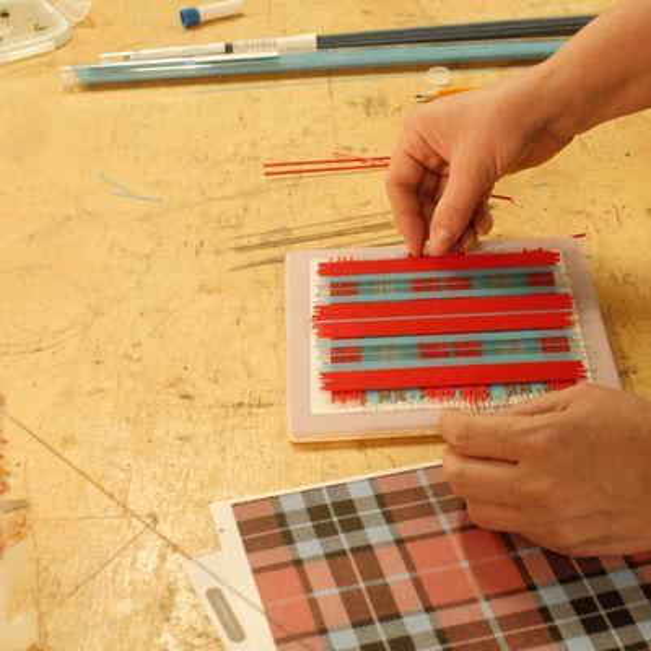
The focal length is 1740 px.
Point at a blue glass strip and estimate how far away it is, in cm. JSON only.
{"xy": [446, 360], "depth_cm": 98.1}
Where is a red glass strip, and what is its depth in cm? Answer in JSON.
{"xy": [456, 375], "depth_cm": 97.1}
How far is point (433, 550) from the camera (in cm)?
89.0
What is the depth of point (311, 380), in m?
0.968
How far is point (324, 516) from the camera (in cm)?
90.2
